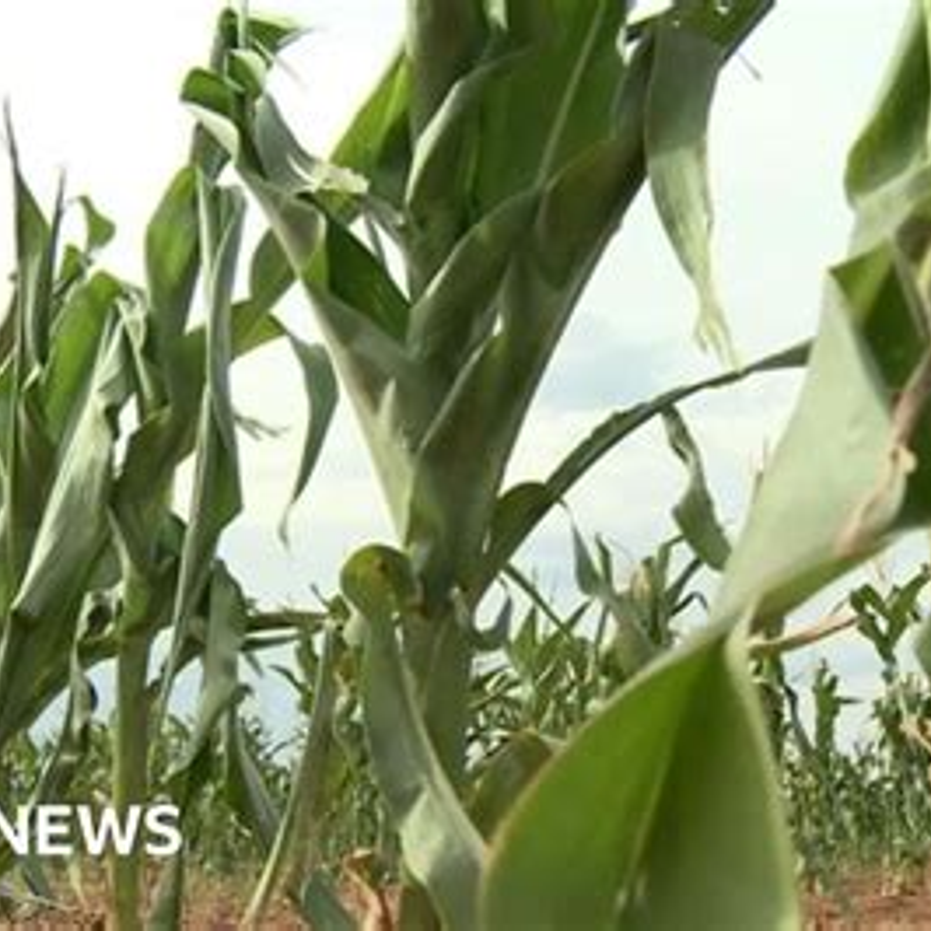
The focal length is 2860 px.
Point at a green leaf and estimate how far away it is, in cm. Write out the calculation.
Pixel: (817, 484)
Edges: (761, 624), (890, 257)
Size in the image = sqrt((890 - 761)**2 + (624 - 257)**2) = 389 px
Physical size ~ 20.1 cm
Depth = focal length * physical size / size in the image = 2860 * 20.1 / 389 = 147.8 cm
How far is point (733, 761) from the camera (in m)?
1.48
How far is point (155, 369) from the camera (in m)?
2.60
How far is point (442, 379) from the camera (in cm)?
215.0
